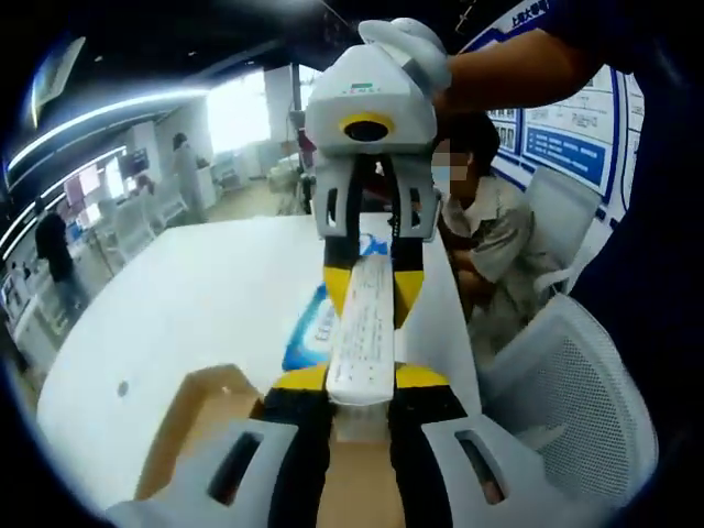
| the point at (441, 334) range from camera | 33 cm. |
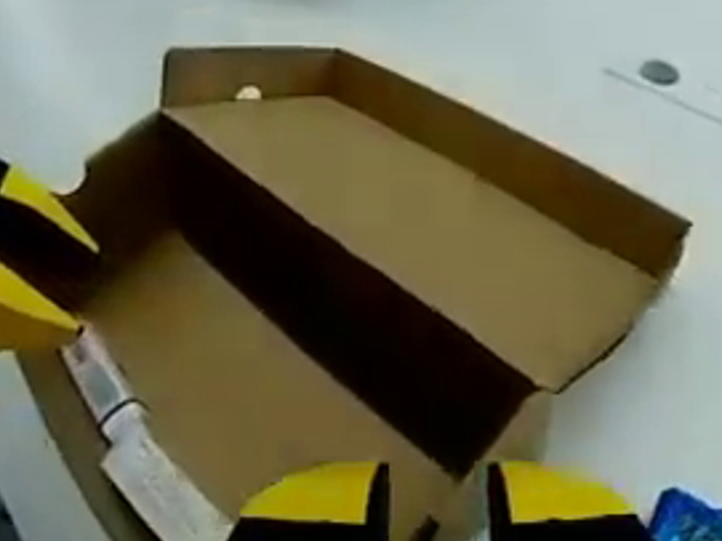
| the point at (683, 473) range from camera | 23 cm. |
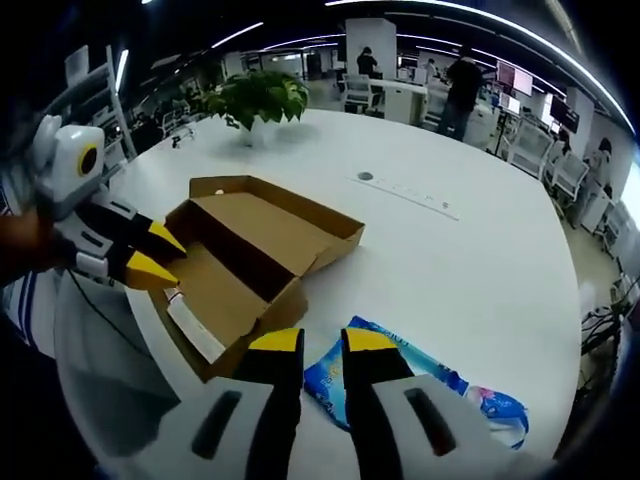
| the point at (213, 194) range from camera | 40 cm. |
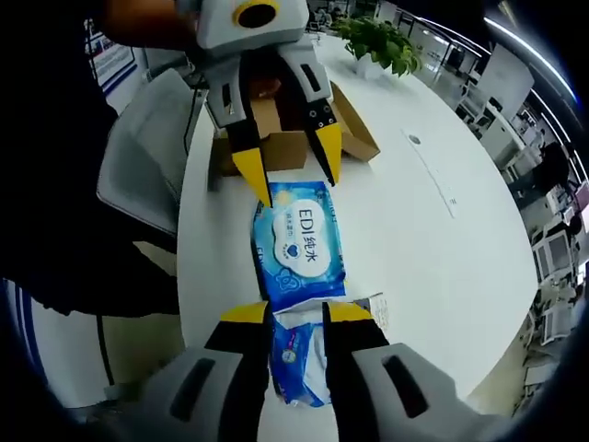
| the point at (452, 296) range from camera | 26 cm. |
